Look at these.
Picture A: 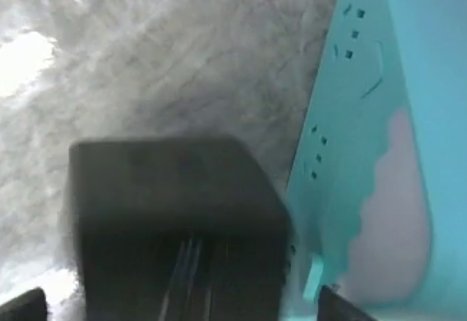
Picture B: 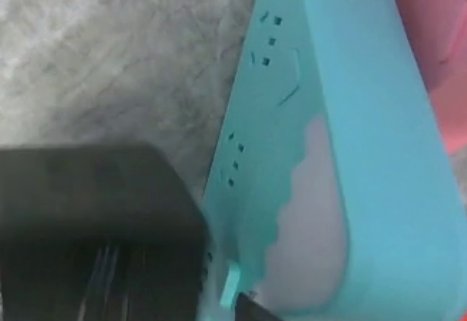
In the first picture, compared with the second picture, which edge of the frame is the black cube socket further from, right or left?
Left
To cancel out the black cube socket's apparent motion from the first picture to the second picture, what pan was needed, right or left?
Left
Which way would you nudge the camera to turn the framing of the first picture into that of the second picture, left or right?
Right
